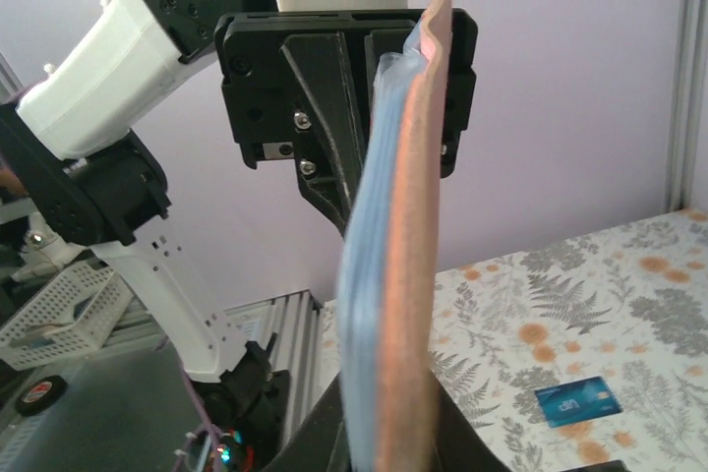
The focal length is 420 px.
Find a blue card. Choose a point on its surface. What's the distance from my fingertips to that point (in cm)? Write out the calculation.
Where the fingertips would meet: at (390, 390), depth ≈ 9.5 cm
Blue card: at (575, 402), depth ≈ 50.5 cm
Forward = object depth - fingertip depth = 50.5 - 9.5 = 41.0 cm
Right of the fingertips ≈ 23.1 cm
Down from the fingertips ≈ 16.2 cm
Straight-line distance = sqrt(forward^2 + right^2 + down^2) = sqrt(41.0^2 + 23.1^2 + 16.2^2) = 49.8 cm
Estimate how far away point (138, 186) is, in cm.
39.7
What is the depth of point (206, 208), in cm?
74.9
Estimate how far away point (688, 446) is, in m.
0.432
